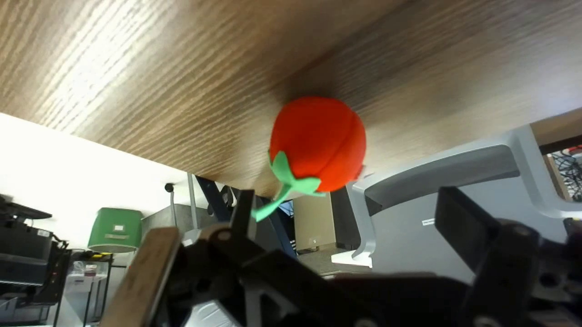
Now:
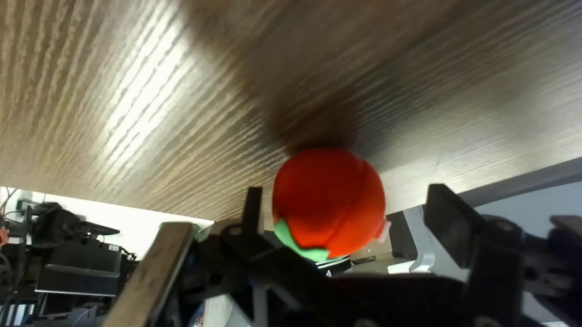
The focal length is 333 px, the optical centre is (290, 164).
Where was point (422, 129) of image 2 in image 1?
[400, 87]
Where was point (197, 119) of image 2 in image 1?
[218, 53]
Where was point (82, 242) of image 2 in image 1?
[7, 225]
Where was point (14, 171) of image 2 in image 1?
[17, 94]
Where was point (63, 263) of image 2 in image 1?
out of view
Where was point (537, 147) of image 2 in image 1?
[483, 115]
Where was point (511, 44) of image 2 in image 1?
[478, 13]
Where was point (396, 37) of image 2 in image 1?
out of view
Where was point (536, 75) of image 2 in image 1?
[491, 44]
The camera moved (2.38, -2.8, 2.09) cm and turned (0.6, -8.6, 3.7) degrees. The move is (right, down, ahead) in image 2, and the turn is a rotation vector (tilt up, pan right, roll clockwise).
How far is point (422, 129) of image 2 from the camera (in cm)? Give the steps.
In image 1: (400, 87)
Lens distortion: small
With the camera's turn undone = (400, 87) rotated by (-0.6, 8.6, -3.7) degrees = (453, 77)
Shift in y = 77 − 129 = -52 px
Pixels from centre = 77 − 164 = -87 px
Depth = (focal length × move down − pixels from centre × move ahead) / shift = (333 × (-2.8) − (-87) × 2.09) / (-52) = (-932.4 − (-181.83)) / (-52) = -750.57 / (-52) = 14.4 cm
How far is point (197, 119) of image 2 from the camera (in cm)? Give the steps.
In image 1: (218, 53)
Lens distortion: small
With the camera's turn undone = (218, 53) rotated by (-0.6, 8.6, -3.7) degrees = (262, 62)
Shift in x = 262 − 197 = 65 px
Pixels from centre = 262 − 290 = -28 px
Depth = (focal length × move right − pixels from centre × move ahead) / shift = (333 × 2.38 − (-28) × 2.09) / 65 = (792.54 − (-58.52)) / 65 = 851.06 / 65 = 13.1 cm
